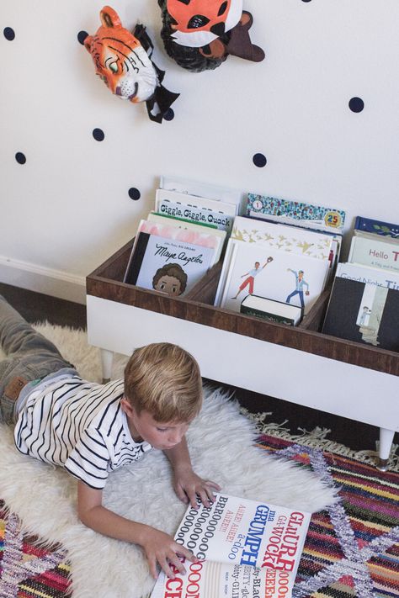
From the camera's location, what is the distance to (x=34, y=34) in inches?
72.6

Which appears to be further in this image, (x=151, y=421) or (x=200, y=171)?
(x=200, y=171)

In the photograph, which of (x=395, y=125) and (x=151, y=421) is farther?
(x=395, y=125)

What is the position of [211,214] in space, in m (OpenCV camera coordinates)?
(0.03, -0.21, 1.84)

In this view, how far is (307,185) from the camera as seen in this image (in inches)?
68.4

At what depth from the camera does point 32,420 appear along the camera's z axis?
60.7 inches

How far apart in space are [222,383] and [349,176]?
60 centimetres

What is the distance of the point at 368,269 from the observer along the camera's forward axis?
164 centimetres

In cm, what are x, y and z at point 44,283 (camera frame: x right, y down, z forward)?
(-48, -5, 223)

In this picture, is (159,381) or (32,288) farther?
(32,288)

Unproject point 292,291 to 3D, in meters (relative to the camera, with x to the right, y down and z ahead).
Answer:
(0.22, -0.02, 1.72)

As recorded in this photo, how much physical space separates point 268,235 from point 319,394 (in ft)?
1.33

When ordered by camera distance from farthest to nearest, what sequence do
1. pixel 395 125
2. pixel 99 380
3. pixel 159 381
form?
pixel 99 380 > pixel 395 125 > pixel 159 381

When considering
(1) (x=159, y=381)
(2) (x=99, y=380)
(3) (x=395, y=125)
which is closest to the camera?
(1) (x=159, y=381)

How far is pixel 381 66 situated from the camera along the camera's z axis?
1.53m

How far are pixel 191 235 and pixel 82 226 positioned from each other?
42 cm

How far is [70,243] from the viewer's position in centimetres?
212

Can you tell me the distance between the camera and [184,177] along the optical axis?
6.13ft

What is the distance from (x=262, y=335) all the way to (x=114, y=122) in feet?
2.30

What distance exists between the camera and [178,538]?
1.42 m

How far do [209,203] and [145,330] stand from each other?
37 centimetres

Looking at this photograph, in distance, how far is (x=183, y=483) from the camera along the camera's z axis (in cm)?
153

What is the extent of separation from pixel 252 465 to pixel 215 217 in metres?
0.62
